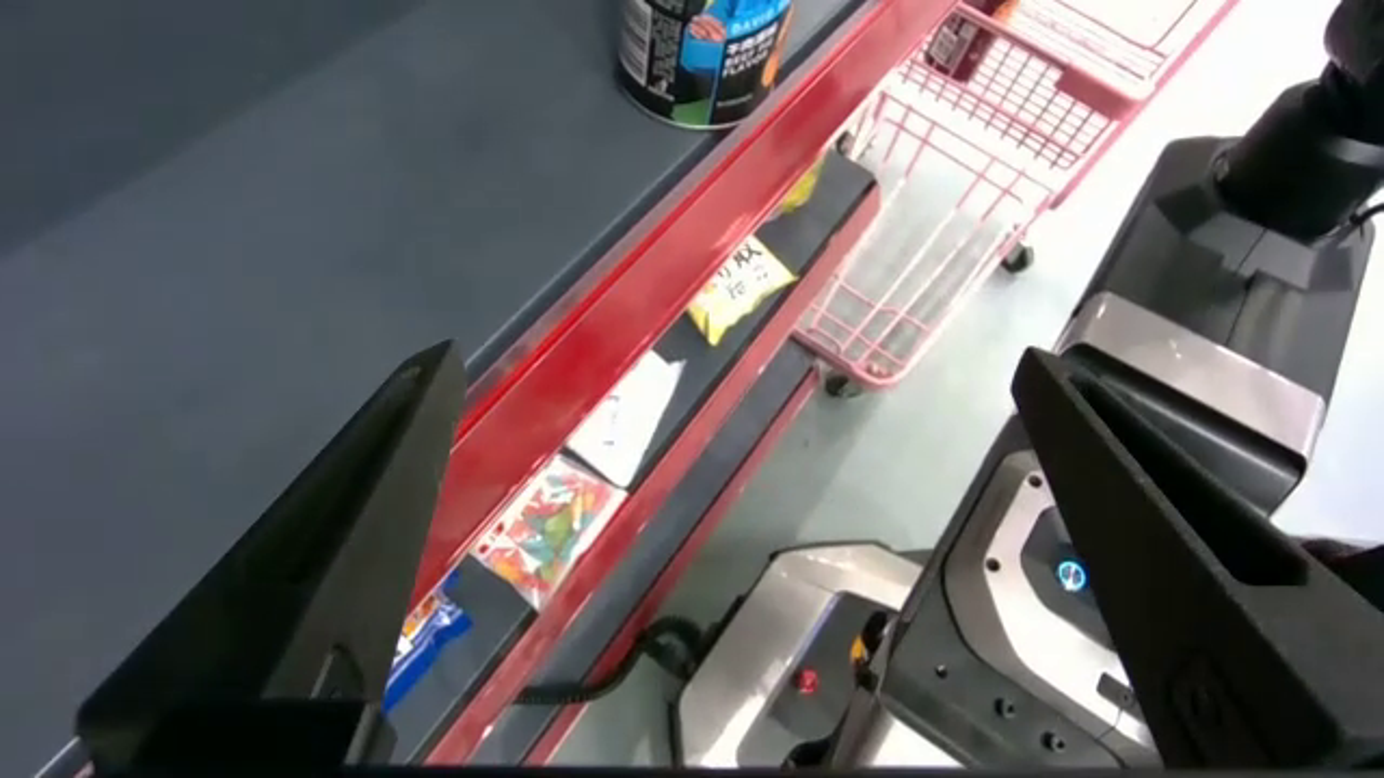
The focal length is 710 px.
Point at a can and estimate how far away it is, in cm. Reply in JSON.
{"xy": [699, 44], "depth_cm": 25.5}
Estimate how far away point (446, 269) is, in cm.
24.1
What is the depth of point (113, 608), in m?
0.183
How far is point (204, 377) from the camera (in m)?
0.215
